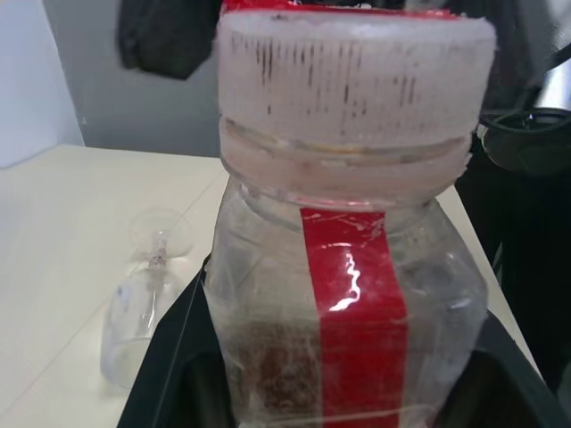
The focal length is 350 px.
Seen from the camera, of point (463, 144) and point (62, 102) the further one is point (62, 102).
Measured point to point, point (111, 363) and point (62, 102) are 71.1 centimetres apart.
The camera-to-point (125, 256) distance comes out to 40.1 centimetres.
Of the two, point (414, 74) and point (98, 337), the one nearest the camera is point (414, 74).
